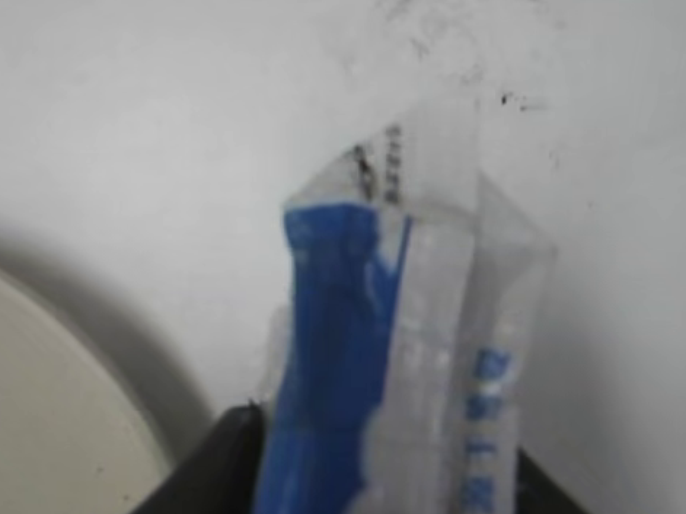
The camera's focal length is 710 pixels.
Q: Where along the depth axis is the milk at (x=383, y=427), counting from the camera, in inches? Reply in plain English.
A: Relative to the camera, the milk at (x=383, y=427) sits at a depth of 3.1 inches.
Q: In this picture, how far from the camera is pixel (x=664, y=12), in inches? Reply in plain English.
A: From the viewpoint of this photo, pixel (x=664, y=12) is 7.6 inches away.
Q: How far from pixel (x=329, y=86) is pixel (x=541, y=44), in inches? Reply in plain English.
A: Pixel (x=541, y=44) and pixel (x=329, y=86) sit about 2.3 inches from each other.
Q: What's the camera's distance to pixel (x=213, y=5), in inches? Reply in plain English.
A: In this image, the depth of pixel (x=213, y=5) is roughly 7.4 inches.
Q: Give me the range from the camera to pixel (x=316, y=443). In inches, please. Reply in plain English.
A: In this image, the depth of pixel (x=316, y=443) is roughly 3.0 inches.
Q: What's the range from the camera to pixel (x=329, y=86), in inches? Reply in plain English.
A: By my estimate, pixel (x=329, y=86) is 7.4 inches from the camera.
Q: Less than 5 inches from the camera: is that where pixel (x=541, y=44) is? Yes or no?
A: No
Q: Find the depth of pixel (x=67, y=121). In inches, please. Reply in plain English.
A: Pixel (x=67, y=121) appears at a camera distance of 7.3 inches.
